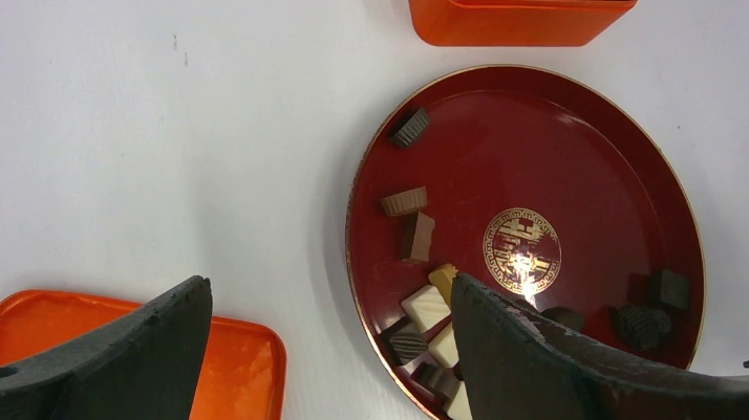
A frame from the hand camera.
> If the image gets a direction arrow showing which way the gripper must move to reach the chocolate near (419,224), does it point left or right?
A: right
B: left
A: right
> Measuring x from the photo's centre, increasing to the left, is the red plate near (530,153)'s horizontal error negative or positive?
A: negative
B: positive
A: negative
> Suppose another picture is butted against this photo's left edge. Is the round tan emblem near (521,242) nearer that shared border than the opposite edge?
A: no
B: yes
A: no
